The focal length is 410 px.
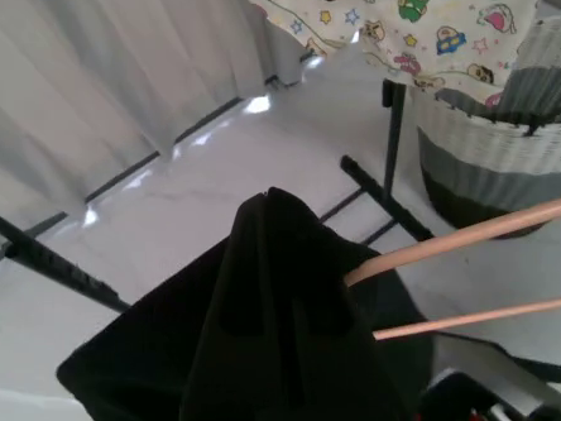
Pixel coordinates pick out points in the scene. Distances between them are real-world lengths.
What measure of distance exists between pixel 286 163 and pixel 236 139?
23.0 cm

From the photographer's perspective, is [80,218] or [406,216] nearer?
[406,216]

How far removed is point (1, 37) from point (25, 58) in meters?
0.081

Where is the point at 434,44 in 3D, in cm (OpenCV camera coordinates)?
(25.9, -28.3, 73.6)

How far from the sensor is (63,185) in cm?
138.6

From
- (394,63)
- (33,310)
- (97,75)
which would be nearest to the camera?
(394,63)

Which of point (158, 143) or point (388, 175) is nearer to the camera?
point (388, 175)

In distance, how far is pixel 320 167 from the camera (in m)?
1.455

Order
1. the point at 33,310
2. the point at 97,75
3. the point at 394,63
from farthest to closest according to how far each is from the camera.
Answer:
the point at 33,310
the point at 97,75
the point at 394,63

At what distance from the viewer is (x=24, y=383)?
1.227m

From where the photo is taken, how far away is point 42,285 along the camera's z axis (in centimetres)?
138.6

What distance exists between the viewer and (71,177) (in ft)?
4.653

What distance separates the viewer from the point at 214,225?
141.3 cm

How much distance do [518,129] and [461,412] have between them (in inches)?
21.94

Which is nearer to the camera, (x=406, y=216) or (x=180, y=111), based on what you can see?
(x=406, y=216)

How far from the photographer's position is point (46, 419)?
1168mm

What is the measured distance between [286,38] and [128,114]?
606 millimetres

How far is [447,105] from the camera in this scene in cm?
89.5

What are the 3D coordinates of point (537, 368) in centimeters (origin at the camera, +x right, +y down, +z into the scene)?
(50.1, 31.1, 85.4)

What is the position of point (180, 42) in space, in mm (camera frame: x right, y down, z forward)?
(-319, -532, 1278)

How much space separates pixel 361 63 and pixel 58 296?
1.416 metres

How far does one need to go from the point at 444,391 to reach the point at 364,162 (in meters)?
0.788

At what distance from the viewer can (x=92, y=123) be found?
1.298 m
